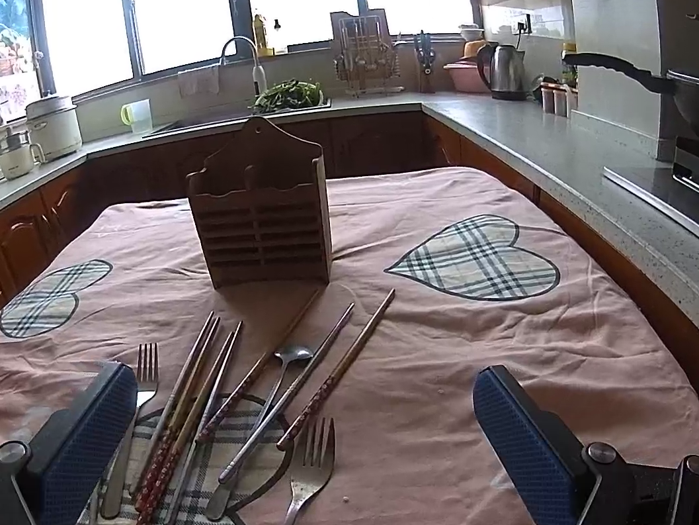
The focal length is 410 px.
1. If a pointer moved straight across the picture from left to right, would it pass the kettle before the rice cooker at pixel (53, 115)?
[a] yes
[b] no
b
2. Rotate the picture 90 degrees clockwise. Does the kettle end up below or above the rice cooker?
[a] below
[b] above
a
